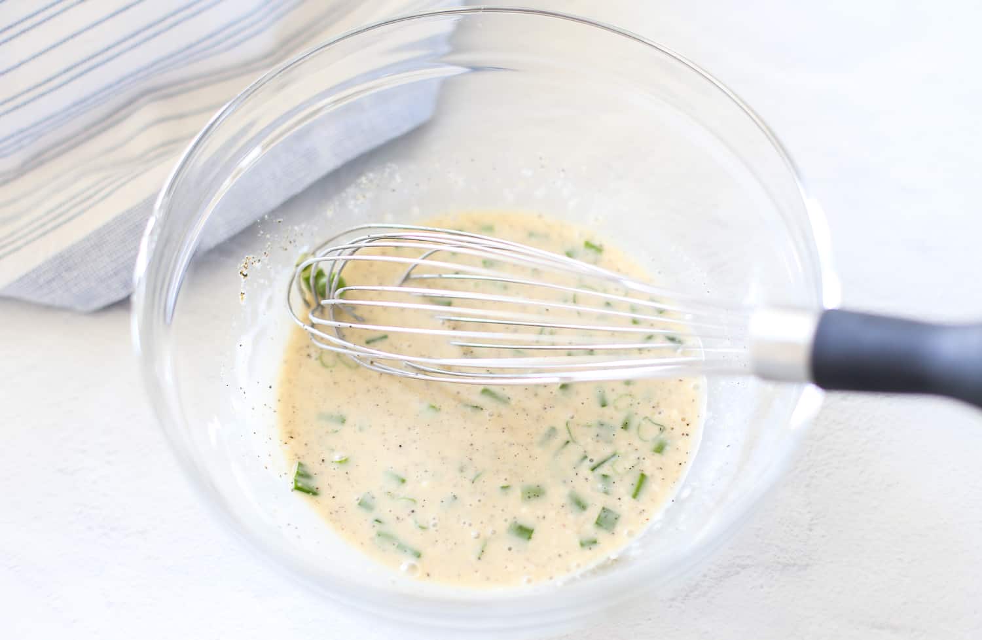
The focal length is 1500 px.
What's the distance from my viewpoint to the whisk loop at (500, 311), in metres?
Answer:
0.453 metres.
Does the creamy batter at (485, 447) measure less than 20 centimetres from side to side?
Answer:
Yes.
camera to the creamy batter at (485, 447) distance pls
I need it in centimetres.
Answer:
44.8 centimetres.
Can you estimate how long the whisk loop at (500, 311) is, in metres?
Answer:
0.141 metres.
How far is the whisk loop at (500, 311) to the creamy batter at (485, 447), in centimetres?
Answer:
4.1 centimetres.
